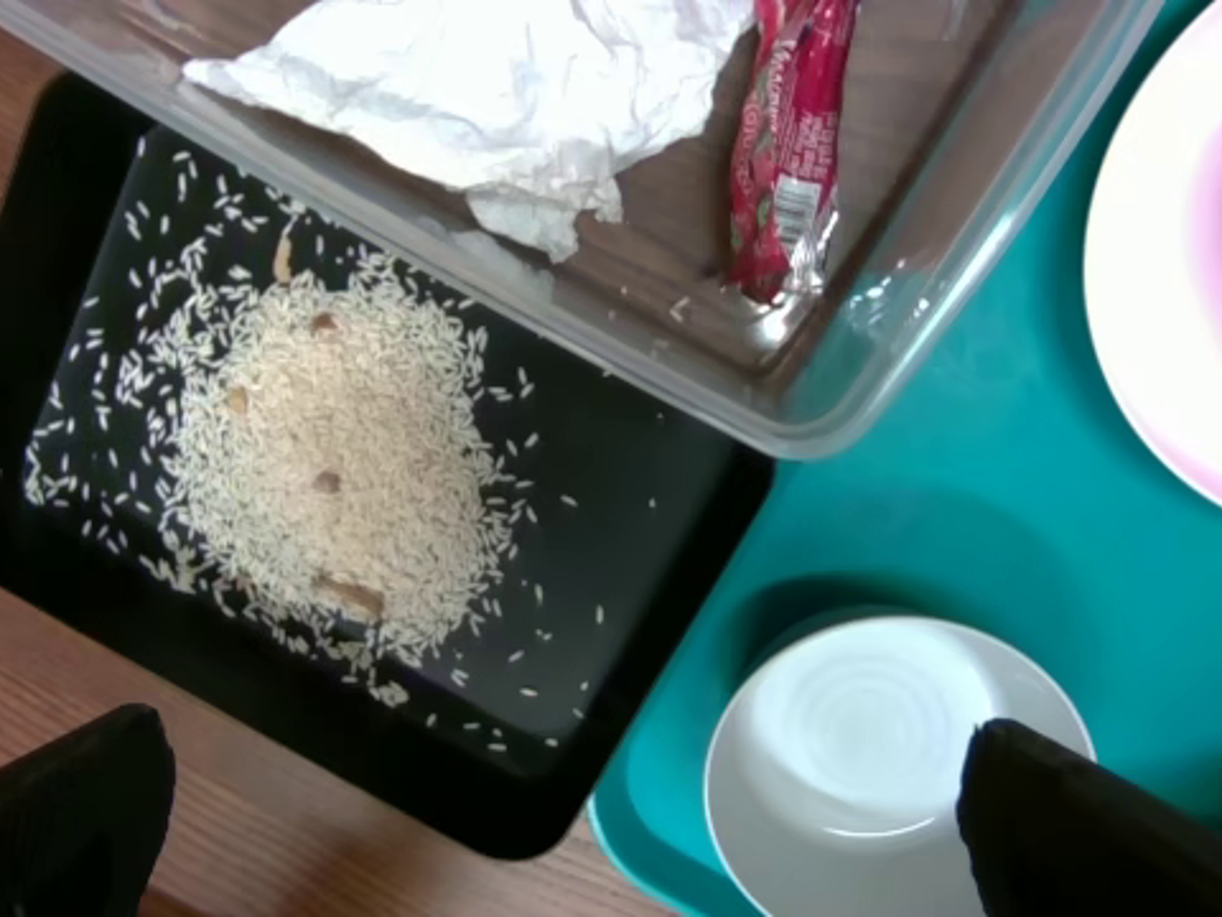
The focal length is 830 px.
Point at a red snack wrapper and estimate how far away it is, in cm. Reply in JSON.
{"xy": [785, 154], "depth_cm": 24.1}
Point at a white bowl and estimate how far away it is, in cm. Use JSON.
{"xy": [854, 717], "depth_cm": 30.4}
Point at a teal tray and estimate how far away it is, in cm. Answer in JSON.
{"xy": [1001, 518], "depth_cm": 29.1}
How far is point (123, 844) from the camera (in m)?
0.085
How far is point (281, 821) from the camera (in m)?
0.348
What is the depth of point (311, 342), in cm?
31.2
